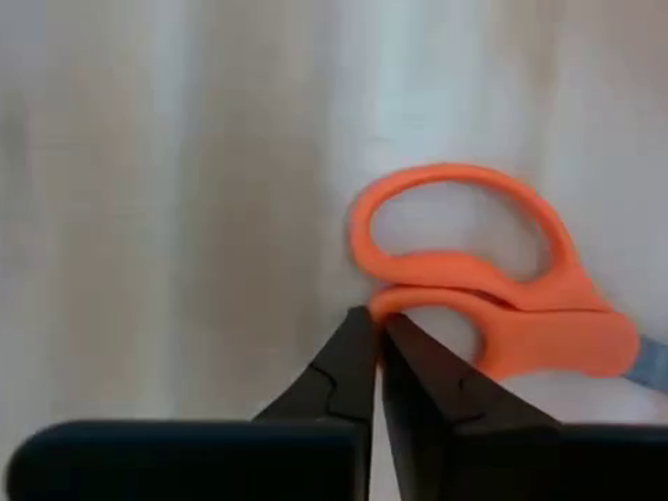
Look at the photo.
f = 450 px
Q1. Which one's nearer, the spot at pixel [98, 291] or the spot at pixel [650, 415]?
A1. The spot at pixel [98, 291].

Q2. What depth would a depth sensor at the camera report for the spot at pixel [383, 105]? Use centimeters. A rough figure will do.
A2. Around 10 centimeters.

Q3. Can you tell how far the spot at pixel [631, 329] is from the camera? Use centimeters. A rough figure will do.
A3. Around 11 centimeters.

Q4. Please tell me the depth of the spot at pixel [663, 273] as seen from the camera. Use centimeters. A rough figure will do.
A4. Around 11 centimeters.

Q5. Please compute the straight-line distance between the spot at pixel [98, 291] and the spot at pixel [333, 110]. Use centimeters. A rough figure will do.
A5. Around 6 centimeters.

